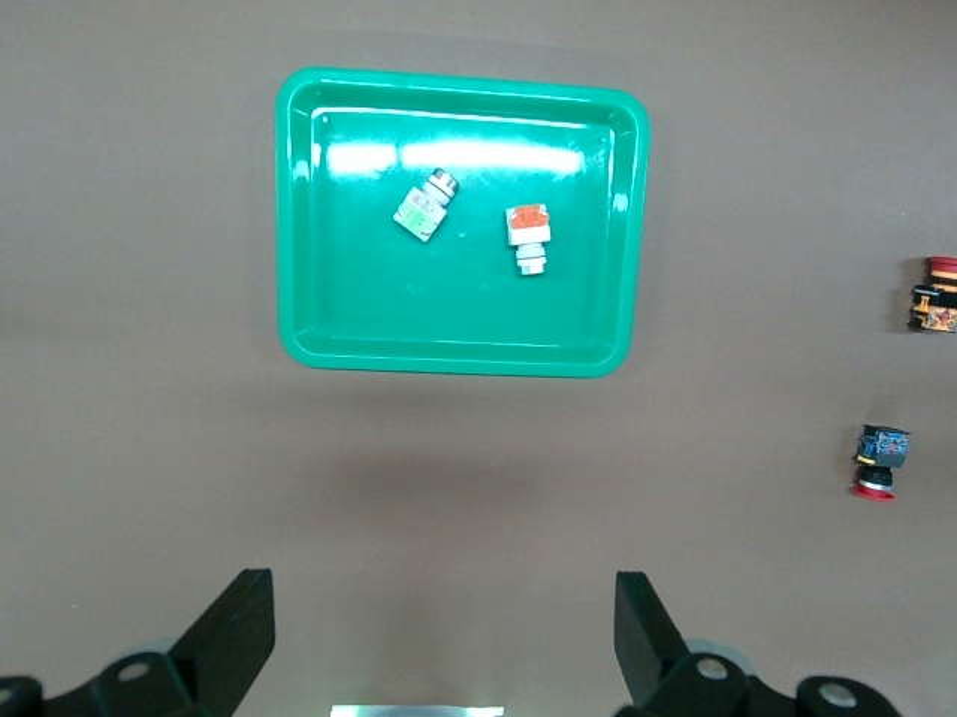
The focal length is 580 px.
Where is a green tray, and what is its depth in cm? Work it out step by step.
Position in the image: (377, 299)
Opposite edges: (277, 216), (638, 230)
Apparent size = √((638 − 277)² + (230 − 216)²) = 361 px
Actual size ≈ 32.9 cm
Distance = focal length × actual size / apparent size = 580 × 32.9 / 361 = 52.9 cm
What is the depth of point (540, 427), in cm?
59.9
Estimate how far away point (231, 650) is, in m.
0.124
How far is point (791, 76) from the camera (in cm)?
54.8
